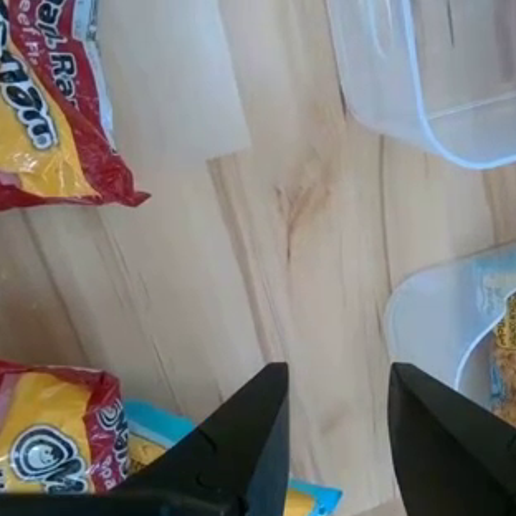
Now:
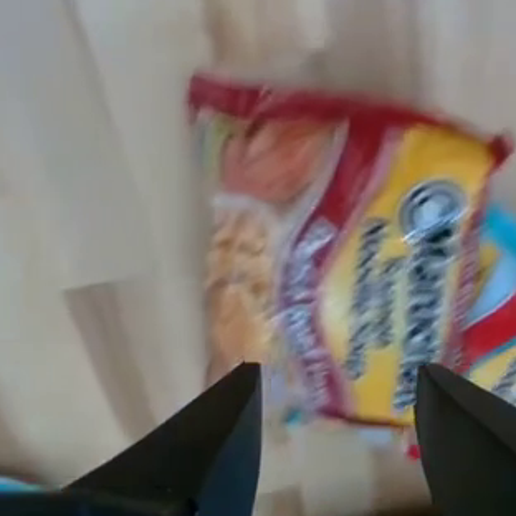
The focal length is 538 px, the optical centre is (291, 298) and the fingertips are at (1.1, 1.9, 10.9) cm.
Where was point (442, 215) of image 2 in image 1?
[48, 461]
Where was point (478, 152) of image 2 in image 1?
[79, 395]
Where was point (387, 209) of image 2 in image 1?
[2, 455]
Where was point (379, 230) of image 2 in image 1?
out of view
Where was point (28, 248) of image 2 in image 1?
out of view
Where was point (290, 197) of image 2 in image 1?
out of view
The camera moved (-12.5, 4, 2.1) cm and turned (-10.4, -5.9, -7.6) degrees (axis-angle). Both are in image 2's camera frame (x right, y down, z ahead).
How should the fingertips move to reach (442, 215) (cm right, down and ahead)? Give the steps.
Same point in image 1: (48, 461)
Lens distortion: small
Corrected for the turn = (48, 461) rotated by (10.4, 5.9, 7.6) degrees = (107, 328)
Disparity in x = 107 - 442 = -335 px
Pixels from centre = 107 - 291 = -184 px
Depth = (focal length * move right - pixels from centre * move ahead) / disparity = (538 * (-12.5) - (-184) * 2.1) / (-335) = (-6725 - (-386.4)) / (-335) = -6338.6 / (-335) = 18.9 cm
Right of the camera = (x - centre x) * depth / focal length = (442 - 291) * 18.9 / 538 = 5.3 cm
Down from the camera = (y - centre y) * depth / focal length = (215 - 298) * 18.9 / 538 = -2.9 cm
From the fingertips = (right, down, depth) - fingertips = (5.3, -2.9, 18.9) - (1.1, 1.9, 10.9) = (4.2, -4.8, 8.0) cm
Between the fingers? no
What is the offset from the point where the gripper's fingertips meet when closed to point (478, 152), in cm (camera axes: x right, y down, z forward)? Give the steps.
Same point in image 1: (79, 395)
Lens distortion: small
Corrected for the turn = (79, 395) rotated by (10.4, 5.9, 7.6) degrees = (139, 271)
Disparity in x = 139 - 478 = -339 px
Pixels from centre = 139 - 291 = -152 px
Depth = (focal length * move right - pixels from centre * move ahead) / disparity = (538 * (-12.5) - (-152) * 2.1) / (-339) = (-6725 - (-319.2)) / (-339) = -6405.8 / (-339) = 18.9 cm
Right of the camera = (x - centre x) * depth / focal length = (478 - 291) * 18.9 / 538 = 6.6 cm
Down from the camera = (y - centre y) * depth / focal length = (152 - 298) * 18.9 / 538 = -5.1 cm
From the fingertips = (right, down, depth) - fingertips = (6.6, -5.1, 18.9) - (1.1, 1.9, 10.9) = (5.5, -7.0, 8.0) cm
Between the fingers? no
